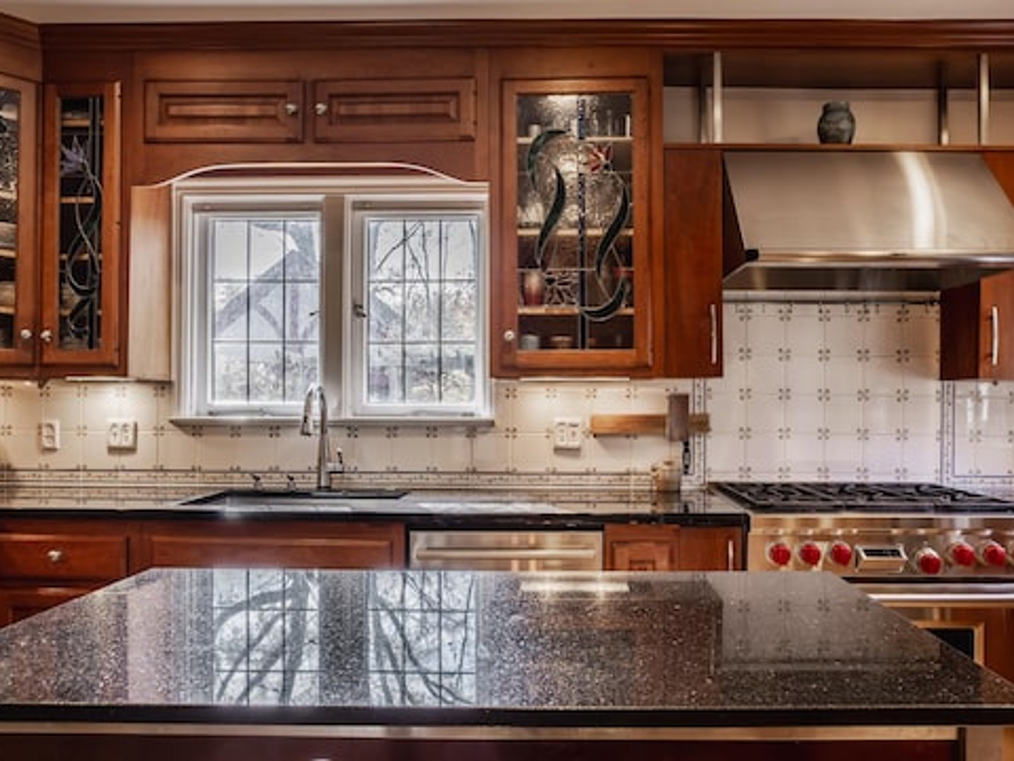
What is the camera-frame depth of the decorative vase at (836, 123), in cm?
295.9
